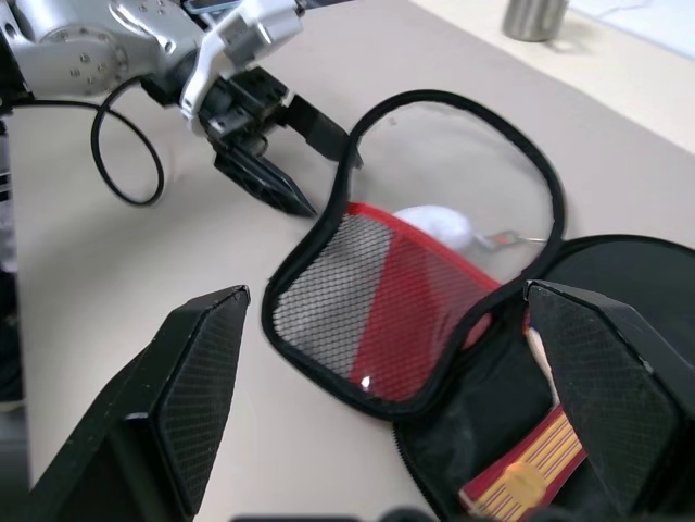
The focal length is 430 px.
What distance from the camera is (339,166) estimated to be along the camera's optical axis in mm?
310

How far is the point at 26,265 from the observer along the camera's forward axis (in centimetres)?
32.8

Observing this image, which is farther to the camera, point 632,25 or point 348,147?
point 632,25

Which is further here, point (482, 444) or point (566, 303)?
point (482, 444)

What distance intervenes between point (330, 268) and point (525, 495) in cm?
16.9

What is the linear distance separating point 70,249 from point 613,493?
37.8 cm

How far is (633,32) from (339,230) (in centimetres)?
62.7

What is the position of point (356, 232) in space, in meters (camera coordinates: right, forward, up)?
(0.009, 0.298, 0.019)

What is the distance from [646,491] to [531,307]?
0.05m

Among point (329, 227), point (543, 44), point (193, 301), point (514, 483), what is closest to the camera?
point (193, 301)

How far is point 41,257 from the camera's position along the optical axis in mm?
333

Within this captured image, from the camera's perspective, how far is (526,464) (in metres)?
0.22

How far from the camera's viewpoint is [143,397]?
61mm

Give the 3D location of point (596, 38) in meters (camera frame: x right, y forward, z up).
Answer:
(0.371, 0.624, 0.325)

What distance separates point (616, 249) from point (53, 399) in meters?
0.40

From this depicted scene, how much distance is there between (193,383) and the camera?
7.0cm

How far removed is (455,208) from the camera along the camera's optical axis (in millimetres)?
357

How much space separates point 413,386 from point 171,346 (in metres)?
0.21

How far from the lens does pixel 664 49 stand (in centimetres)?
60.3

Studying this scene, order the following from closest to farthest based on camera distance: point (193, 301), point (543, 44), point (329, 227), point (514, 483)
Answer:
point (193, 301)
point (514, 483)
point (329, 227)
point (543, 44)

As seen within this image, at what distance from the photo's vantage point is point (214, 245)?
0.33m

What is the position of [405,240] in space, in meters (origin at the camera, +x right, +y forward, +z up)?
(0.042, 0.296, 0.013)
